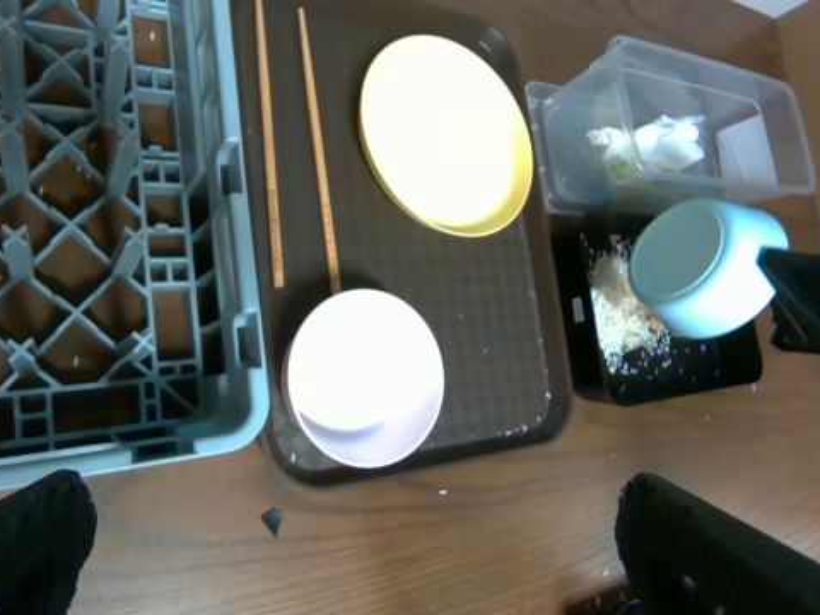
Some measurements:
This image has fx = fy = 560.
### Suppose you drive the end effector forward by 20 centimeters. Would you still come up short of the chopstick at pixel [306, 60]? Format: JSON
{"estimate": true}

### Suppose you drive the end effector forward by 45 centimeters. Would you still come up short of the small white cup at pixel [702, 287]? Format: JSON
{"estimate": false}

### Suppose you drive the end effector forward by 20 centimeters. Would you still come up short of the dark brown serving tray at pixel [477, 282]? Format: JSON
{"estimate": true}

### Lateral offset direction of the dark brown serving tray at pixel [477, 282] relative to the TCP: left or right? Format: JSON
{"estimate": "right"}

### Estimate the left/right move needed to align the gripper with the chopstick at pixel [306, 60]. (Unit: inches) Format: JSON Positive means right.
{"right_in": -1.3}

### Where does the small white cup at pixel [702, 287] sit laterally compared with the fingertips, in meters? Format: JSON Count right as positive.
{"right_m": 0.267}

